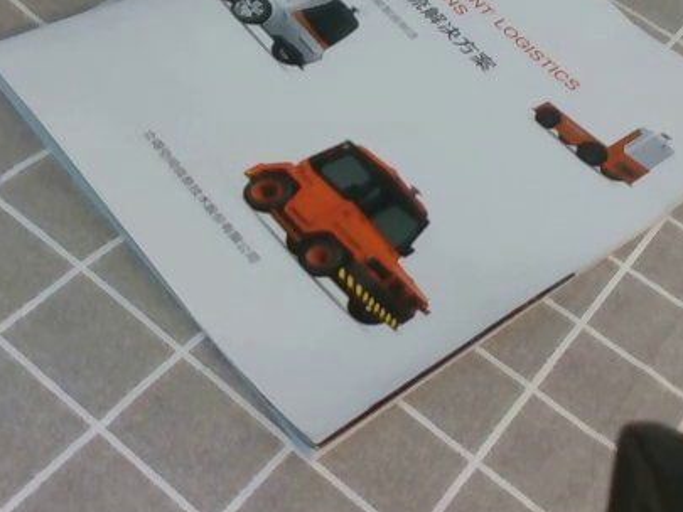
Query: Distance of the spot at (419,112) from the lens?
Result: 450 millimeters
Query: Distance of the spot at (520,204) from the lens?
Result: 430 millimeters
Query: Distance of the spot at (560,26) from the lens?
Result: 512 millimeters
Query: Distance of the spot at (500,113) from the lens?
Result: 462 millimeters
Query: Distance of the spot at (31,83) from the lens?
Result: 404 millimeters
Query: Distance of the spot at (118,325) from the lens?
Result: 351 millimeters
